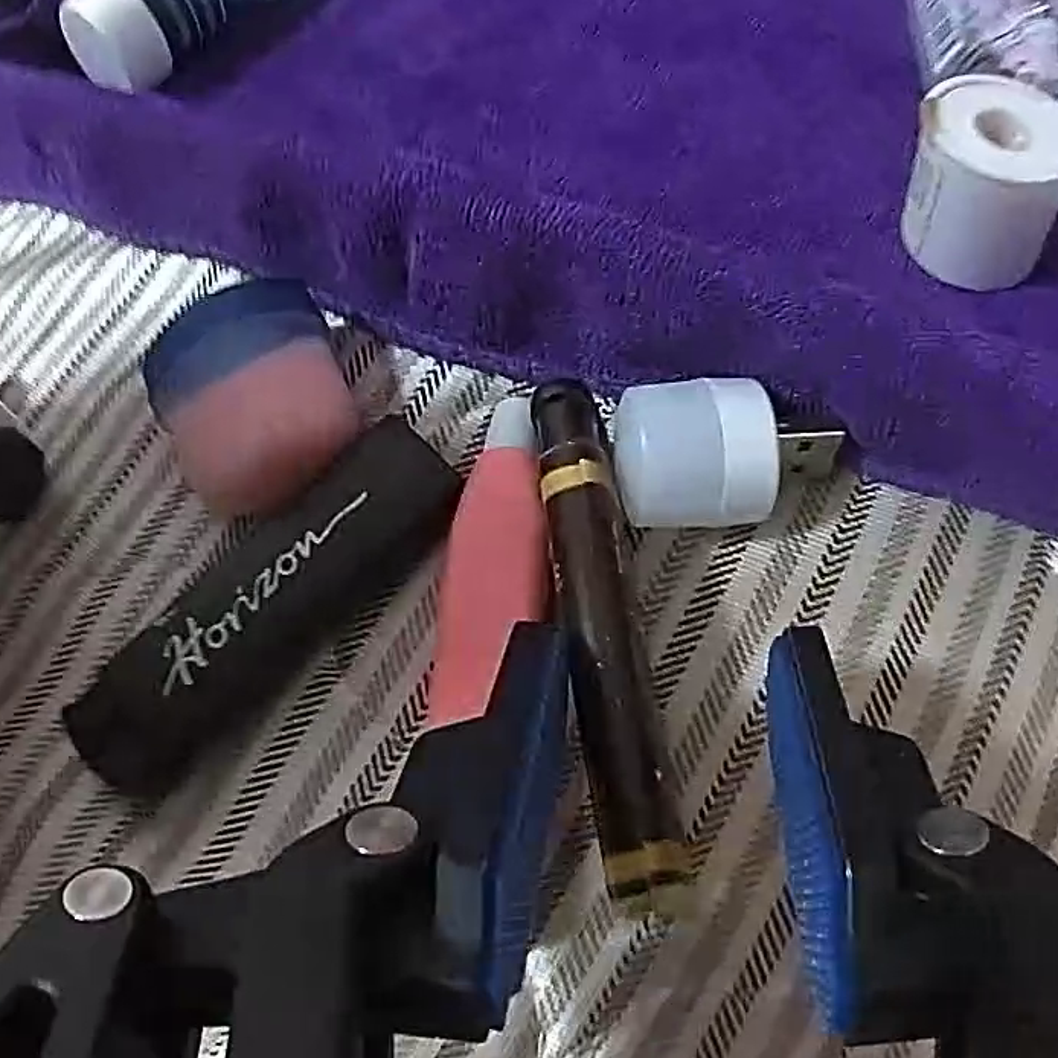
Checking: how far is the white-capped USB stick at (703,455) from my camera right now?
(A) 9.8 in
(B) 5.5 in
B
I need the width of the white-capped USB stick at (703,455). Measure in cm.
2.3 cm
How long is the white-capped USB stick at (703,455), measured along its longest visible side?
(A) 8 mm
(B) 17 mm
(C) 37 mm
C
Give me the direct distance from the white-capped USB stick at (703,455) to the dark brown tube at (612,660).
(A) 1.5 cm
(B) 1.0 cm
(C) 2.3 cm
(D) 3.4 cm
D
